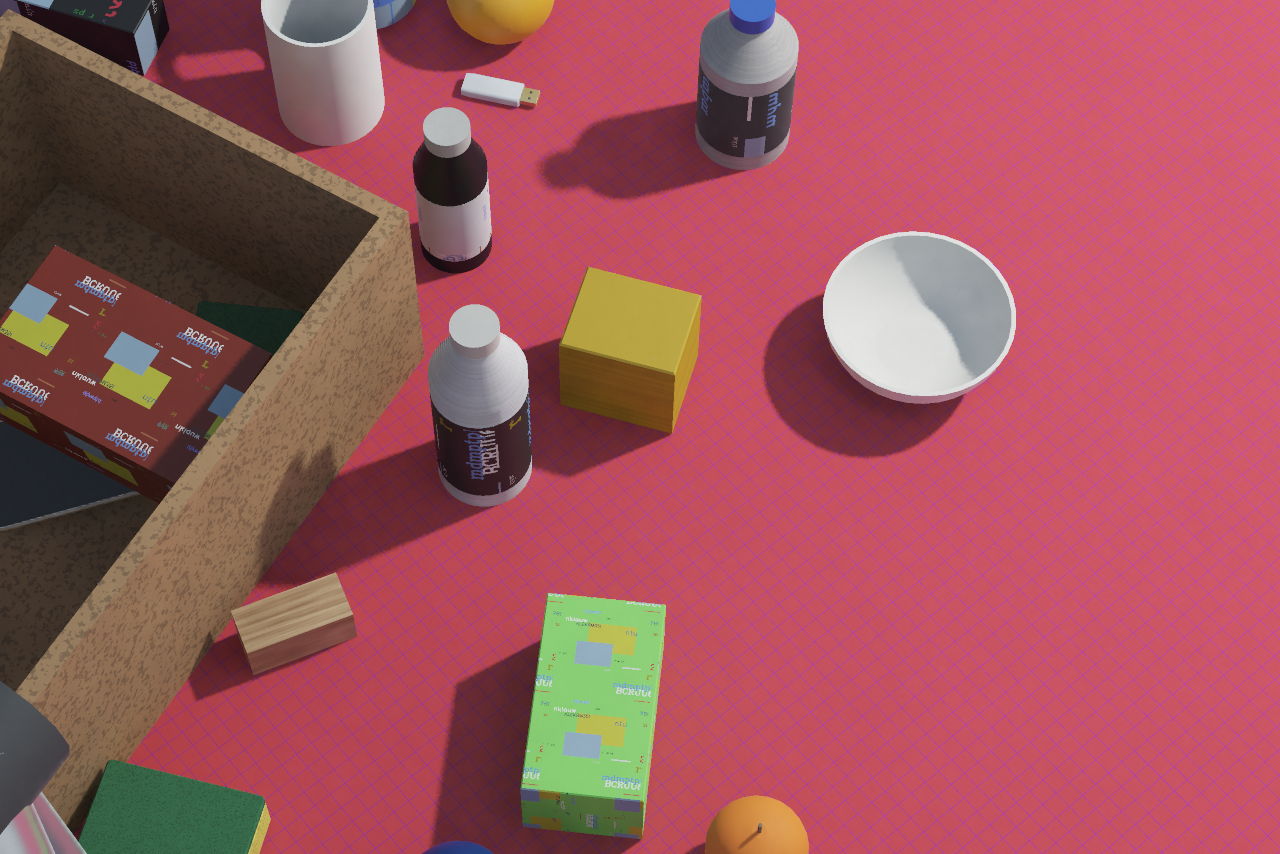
What is the distance between the camera and the point at (800, 503)? Answer: Seen from the camera, the point at (800, 503) lies at a depth of 1.67 m.
the camera and the bottle at (746, 85) less than 2.2 m apart? Answer: yep
The bottle at (746, 85) and the point at (663, 359): distance? Answer: The segment joining the bottle at (746, 85) and the point at (663, 359) has a length of 0.21 m.
